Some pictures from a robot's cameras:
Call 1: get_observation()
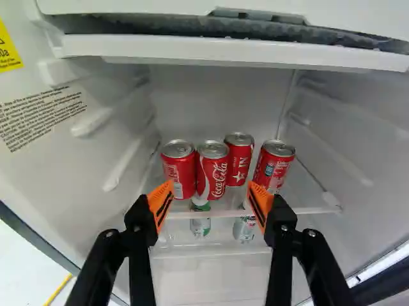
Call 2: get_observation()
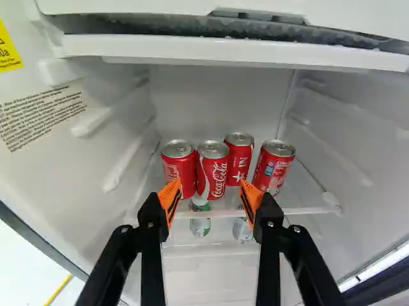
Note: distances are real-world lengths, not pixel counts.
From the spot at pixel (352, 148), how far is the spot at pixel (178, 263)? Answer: 575 mm.
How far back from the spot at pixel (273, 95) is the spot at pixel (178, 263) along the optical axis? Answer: 98 mm.
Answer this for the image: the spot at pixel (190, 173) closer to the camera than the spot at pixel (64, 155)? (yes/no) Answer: No.
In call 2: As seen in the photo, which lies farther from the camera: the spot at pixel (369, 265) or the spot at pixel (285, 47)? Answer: The spot at pixel (369, 265).
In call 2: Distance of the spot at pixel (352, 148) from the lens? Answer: 262 mm.
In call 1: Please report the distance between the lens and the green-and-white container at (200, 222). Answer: 388 mm.
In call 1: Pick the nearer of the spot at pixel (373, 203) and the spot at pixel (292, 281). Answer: The spot at pixel (373, 203).
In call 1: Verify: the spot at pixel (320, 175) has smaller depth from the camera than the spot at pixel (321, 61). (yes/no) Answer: No.
